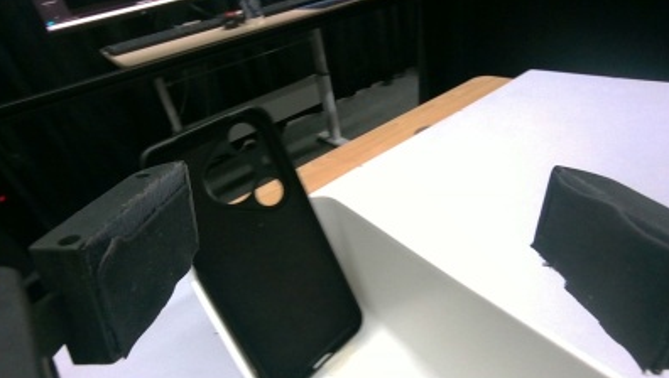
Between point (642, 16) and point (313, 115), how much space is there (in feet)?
5.68

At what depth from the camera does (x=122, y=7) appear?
1315 millimetres

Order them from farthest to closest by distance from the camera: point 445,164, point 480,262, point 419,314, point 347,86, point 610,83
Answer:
point 347,86 > point 610,83 > point 445,164 > point 480,262 > point 419,314

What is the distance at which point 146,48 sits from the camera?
121.6cm

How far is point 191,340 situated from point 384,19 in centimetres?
256.8

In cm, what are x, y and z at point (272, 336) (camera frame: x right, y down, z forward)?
(-3.7, 8.9, 22.0)

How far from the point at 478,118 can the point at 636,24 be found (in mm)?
944

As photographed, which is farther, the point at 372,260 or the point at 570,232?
the point at 372,260

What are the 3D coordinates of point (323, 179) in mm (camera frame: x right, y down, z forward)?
(-14, -12, 475)

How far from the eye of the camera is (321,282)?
0.773ft

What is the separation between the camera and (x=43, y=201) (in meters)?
1.15

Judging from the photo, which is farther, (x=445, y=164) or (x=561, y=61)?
(x=561, y=61)

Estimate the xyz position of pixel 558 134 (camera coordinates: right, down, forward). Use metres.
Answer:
(0.272, -0.067, 0.440)

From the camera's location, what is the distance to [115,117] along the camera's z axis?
4.971 feet

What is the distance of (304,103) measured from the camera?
1905mm

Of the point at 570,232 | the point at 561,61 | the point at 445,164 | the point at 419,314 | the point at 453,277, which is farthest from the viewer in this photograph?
the point at 561,61

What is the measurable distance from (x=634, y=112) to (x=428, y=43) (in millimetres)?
1127

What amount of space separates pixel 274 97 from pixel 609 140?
1.57 meters

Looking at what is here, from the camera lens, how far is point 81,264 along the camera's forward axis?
58 mm

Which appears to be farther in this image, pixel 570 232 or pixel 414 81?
pixel 414 81

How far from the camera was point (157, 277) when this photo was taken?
78 millimetres

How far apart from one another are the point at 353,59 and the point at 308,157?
89.7 centimetres

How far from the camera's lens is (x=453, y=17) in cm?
142.8
